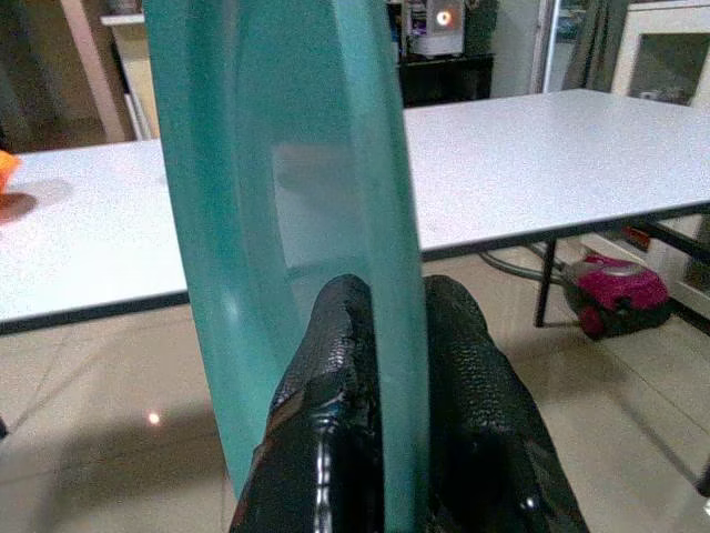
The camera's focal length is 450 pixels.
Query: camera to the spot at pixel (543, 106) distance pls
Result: Maybe 898 mm.
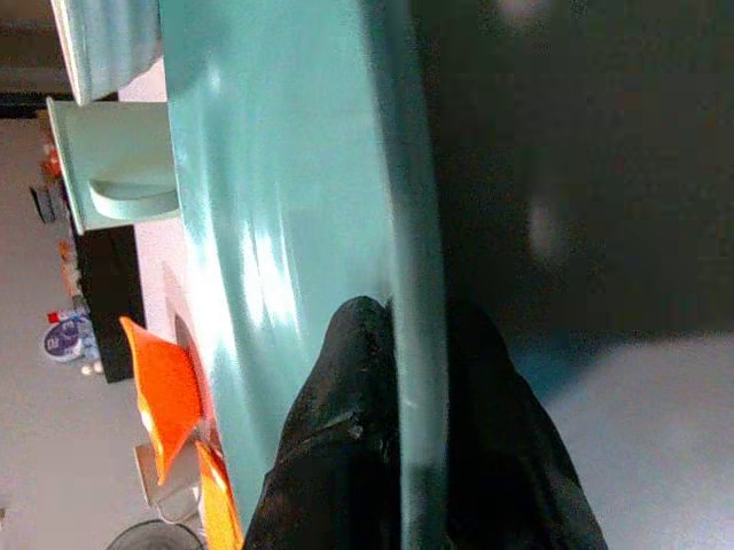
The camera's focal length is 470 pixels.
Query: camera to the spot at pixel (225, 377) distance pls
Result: Maybe 204 mm.
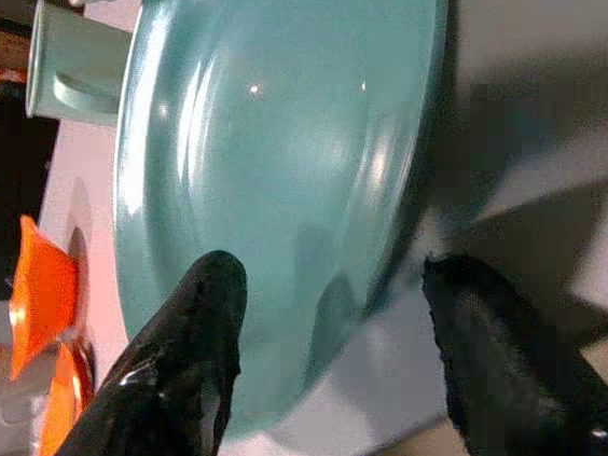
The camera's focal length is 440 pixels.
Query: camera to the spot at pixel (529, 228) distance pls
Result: Maybe 87 mm.
